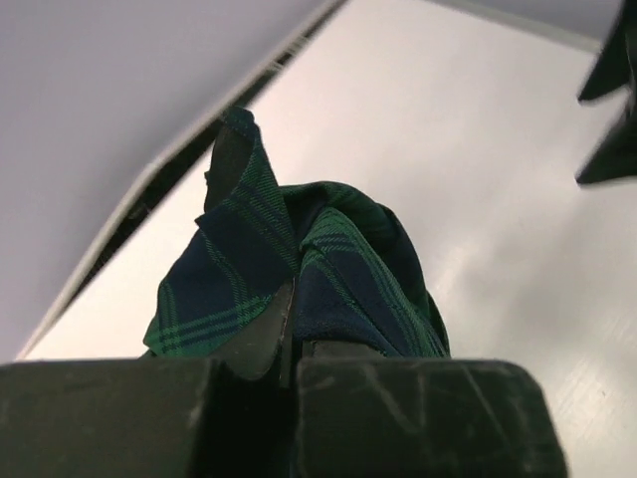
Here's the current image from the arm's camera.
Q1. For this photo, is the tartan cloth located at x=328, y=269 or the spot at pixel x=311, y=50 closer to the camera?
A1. The tartan cloth located at x=328, y=269.

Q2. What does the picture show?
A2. A dark gripper holds a crumpled green and navy plaid cloth over a plain pale surface.

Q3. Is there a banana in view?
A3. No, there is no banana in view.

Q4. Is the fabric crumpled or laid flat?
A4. Crumpled and bunched up

